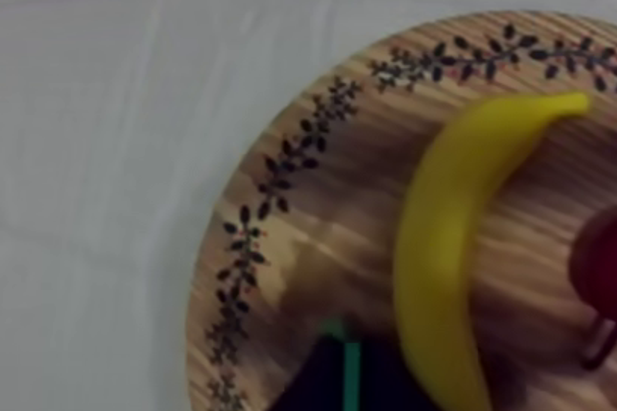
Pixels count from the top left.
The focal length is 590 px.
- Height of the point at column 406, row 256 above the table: 3.5 cm.
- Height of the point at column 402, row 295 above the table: 3.4 cm.
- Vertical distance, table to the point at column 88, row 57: 0.0 cm.
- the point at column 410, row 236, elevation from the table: 3.6 cm.
